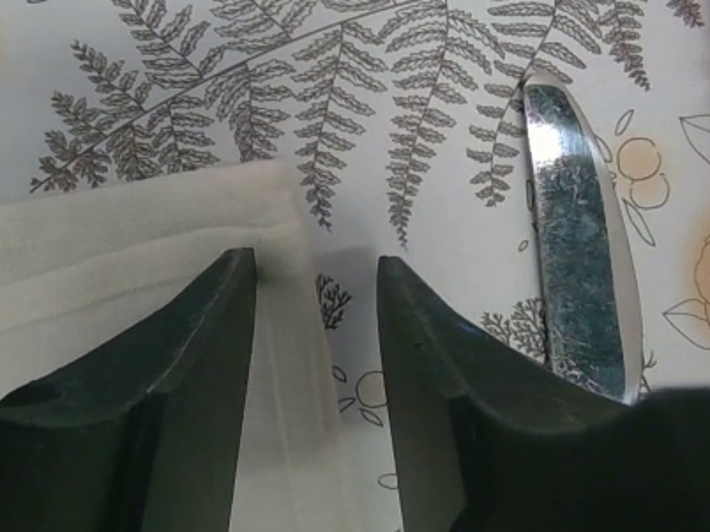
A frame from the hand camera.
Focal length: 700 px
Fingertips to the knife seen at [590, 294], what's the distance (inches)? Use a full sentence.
From the end effector fingertips to the knife seen at [590, 294] it is 2.6 inches.
